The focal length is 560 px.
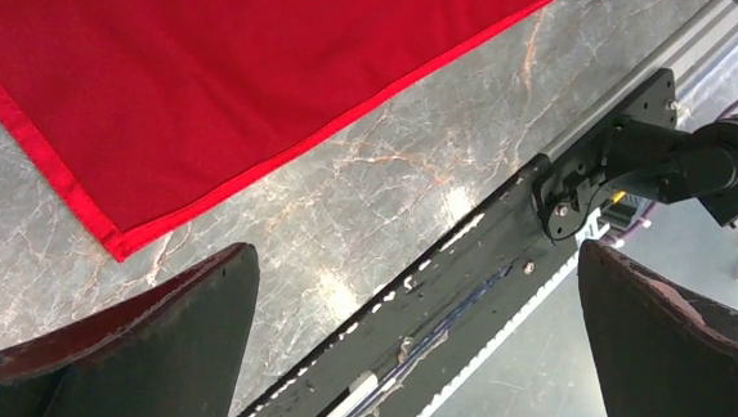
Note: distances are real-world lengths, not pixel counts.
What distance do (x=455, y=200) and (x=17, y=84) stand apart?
0.858ft

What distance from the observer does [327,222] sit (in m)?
0.34

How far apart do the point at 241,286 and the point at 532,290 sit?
382 millimetres

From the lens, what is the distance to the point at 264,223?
31.6 centimetres

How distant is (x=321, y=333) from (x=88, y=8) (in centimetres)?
22.3

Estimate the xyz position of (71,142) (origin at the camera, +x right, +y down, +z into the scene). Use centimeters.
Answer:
(-12.7, -2.9, 25.1)

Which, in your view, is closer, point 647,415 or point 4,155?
point 647,415

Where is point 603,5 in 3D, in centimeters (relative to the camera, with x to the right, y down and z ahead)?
(18.8, -16.2, 42.1)

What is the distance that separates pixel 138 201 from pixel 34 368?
21.2 centimetres

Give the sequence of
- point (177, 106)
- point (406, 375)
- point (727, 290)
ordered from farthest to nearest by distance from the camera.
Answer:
point (727, 290) > point (406, 375) > point (177, 106)

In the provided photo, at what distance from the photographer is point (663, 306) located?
0.09 m

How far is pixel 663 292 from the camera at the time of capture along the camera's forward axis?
0.10 meters

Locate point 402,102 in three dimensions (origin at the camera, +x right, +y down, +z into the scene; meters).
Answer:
(0.021, -0.066, 0.342)

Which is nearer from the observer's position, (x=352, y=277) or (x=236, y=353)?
(x=236, y=353)

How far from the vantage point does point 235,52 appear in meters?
0.28

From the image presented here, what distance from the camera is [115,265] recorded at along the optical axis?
10.98 inches

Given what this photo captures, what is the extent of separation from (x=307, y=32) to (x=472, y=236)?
0.651 feet

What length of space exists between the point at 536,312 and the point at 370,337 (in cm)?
18.1

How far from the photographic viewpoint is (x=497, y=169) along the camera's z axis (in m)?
0.41

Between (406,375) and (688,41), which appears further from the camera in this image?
(688,41)

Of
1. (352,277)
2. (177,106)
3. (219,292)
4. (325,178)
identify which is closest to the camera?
(219,292)

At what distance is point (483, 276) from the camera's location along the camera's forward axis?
43.5cm

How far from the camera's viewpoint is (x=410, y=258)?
1.265ft
